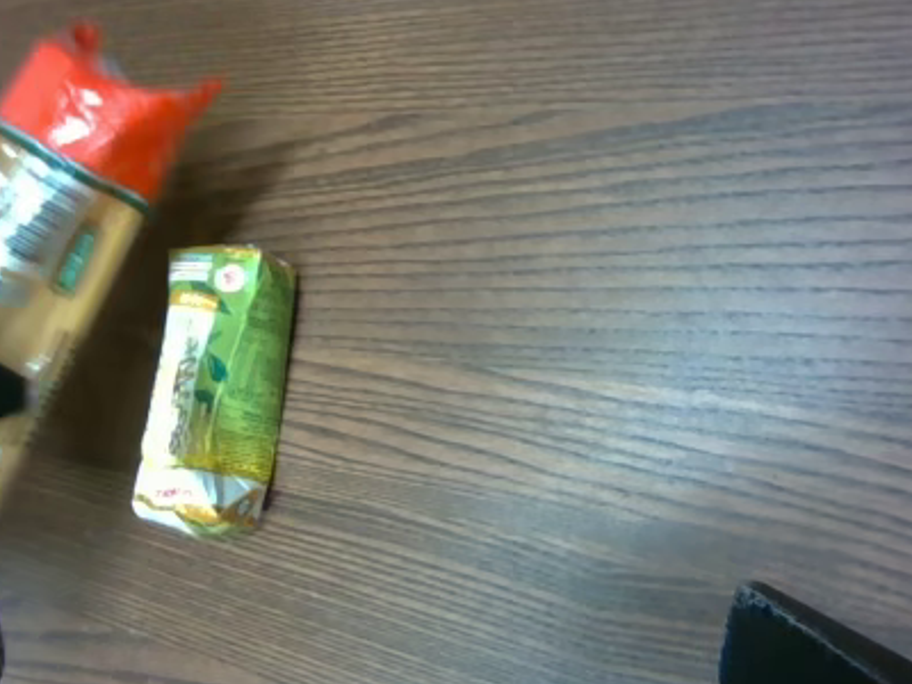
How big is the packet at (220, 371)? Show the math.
Real size: about 13.5 cm
Opposite edges: (195, 535), (241, 246)
Size in pixels = sqrt((241 - 195)^2 + (535 - 246)^2) = 293 px
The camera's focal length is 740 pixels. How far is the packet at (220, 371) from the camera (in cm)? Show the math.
Depth = focal length * real size / size in pixels = 740 * 13.5 / 293 = 34.1 cm
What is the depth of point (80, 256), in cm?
31.6
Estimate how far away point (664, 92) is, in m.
0.316
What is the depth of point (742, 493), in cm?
28.3
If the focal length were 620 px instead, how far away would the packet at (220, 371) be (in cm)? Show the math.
Depth = focal length * real size / size in pixels = 620 * 13.5 / 293 = 28.6 cm
